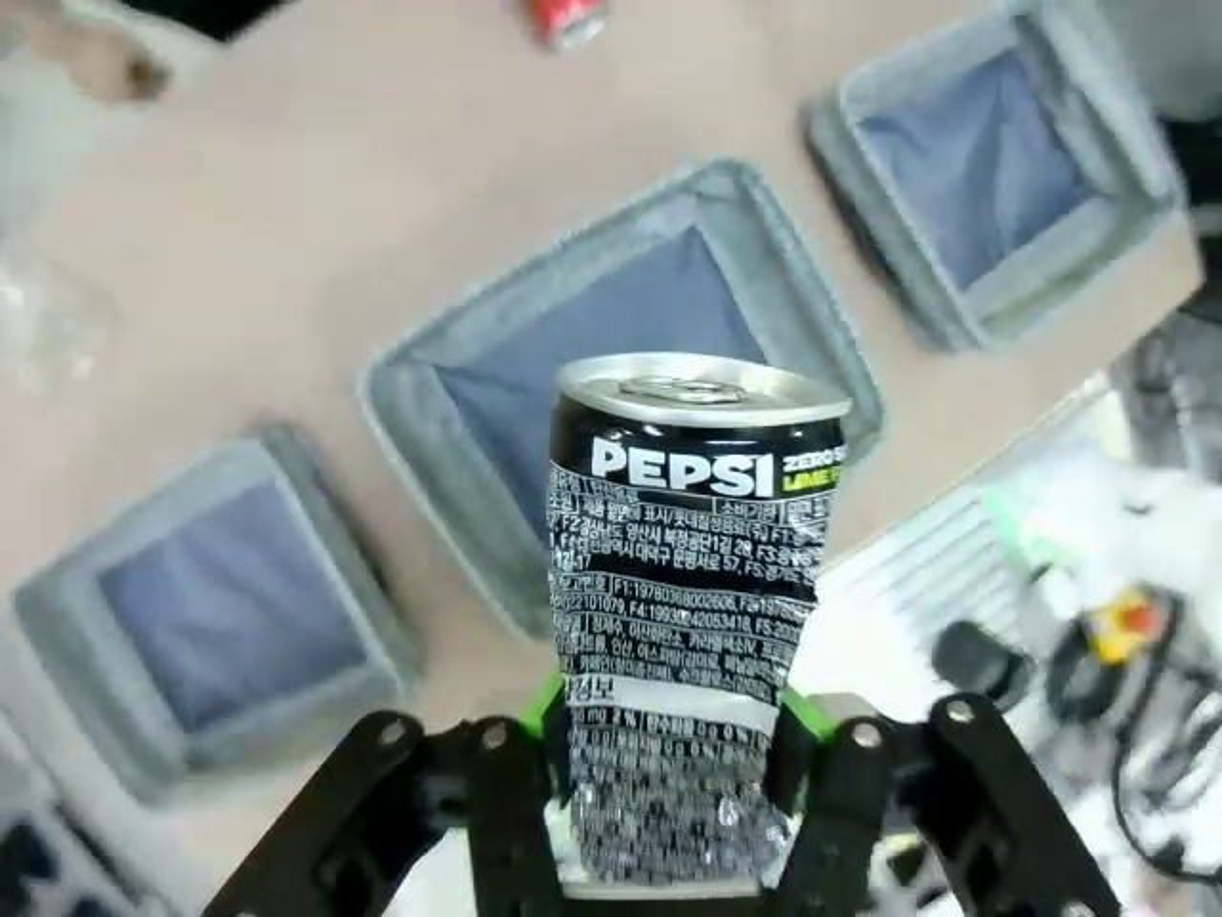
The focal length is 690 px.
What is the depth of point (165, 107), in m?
0.401
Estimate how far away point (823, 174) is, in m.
0.472
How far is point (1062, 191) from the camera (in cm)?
49.2
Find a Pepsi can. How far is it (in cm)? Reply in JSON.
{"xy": [686, 574], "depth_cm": 10.5}
